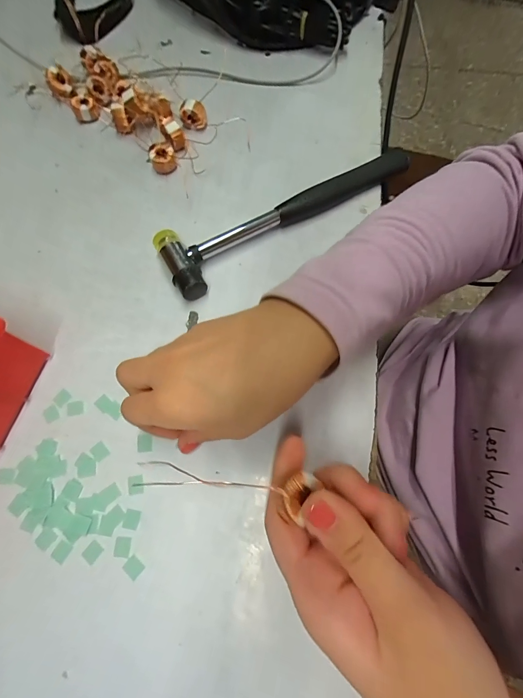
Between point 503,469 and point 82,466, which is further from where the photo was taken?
point 82,466

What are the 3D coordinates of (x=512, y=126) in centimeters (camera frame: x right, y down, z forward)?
(95.8, -85.0, 122.6)

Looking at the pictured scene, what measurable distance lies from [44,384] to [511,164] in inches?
14.30

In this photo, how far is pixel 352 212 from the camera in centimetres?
28.8

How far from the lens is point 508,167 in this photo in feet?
0.69

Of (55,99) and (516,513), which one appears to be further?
(55,99)

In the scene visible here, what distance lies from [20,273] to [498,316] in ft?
1.27

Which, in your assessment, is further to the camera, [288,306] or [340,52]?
[340,52]

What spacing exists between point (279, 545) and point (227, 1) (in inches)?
19.60

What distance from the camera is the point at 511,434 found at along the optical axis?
0.20 m

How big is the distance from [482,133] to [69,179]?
154.4cm

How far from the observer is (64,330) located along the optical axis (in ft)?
0.86

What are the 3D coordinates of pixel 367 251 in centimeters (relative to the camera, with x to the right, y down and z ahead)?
(6.1, -5.6, 18.4)

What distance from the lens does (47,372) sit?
249 millimetres

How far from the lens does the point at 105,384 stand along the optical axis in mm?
246

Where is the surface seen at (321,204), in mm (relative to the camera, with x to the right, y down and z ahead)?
(52, -125, 280)

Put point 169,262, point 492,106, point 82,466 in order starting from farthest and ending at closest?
point 492,106
point 169,262
point 82,466

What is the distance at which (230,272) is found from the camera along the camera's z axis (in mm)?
276

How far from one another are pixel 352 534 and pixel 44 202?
0.36 m

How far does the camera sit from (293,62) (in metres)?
0.35

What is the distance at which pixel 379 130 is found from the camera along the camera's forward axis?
1.074 feet

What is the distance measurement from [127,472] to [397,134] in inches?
62.20

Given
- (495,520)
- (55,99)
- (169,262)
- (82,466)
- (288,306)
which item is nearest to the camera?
(288,306)
